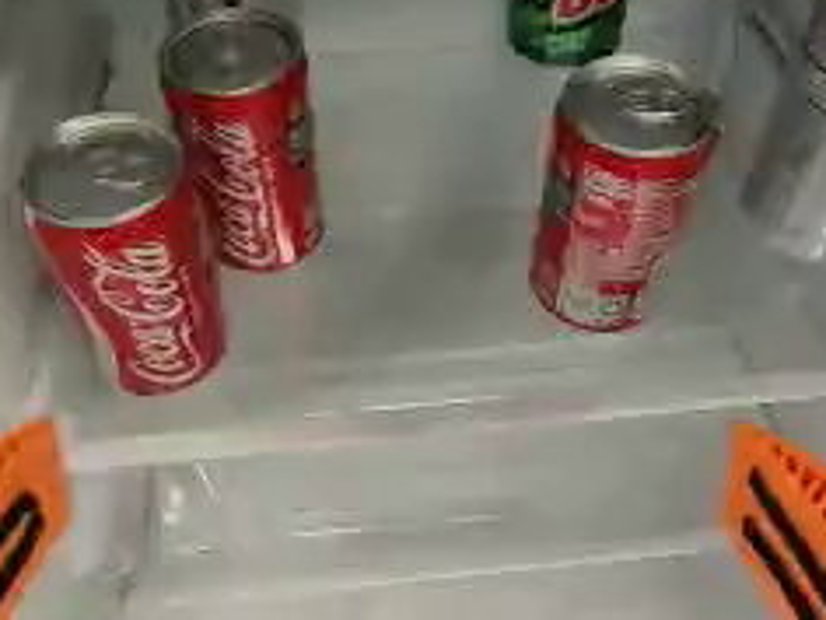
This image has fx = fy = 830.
Question: How broad is the red can at 117,218?
Answer: 5.1 cm.

Question: Estimate the actual length of the red can at 117,218.
Answer: 11.2 cm.

